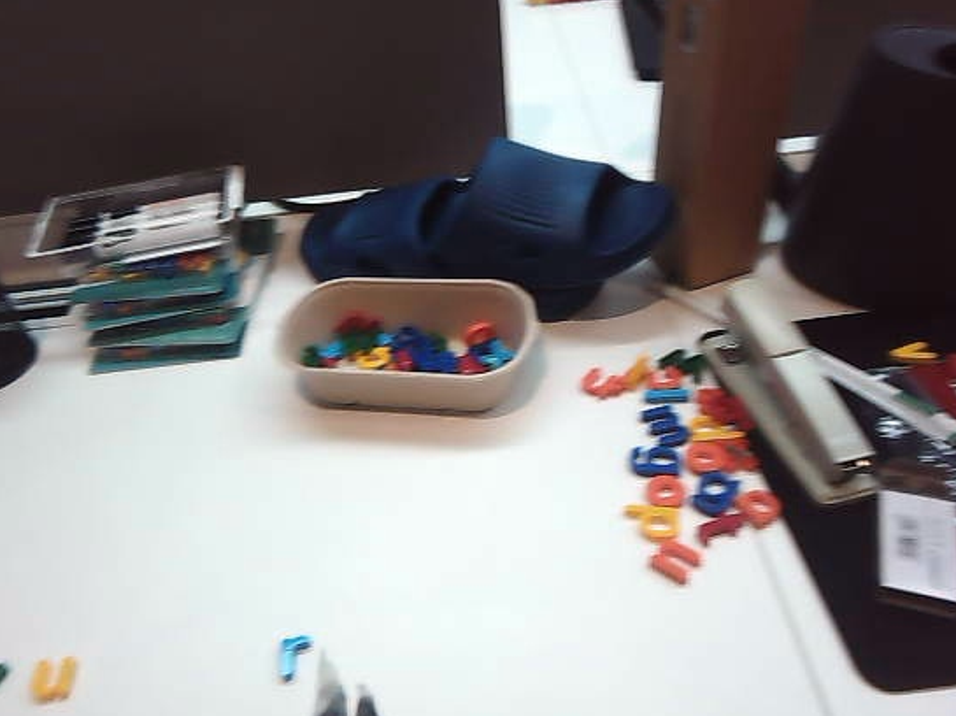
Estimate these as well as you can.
Query: How wide does the stapler measure (mm)? Tell me briefly.
Result: Close to 50 millimetres.
Query: What is the longest dimension of the stapler (mm)? Tell me briefly.
Result: I make the stapler about 146 millimetres.
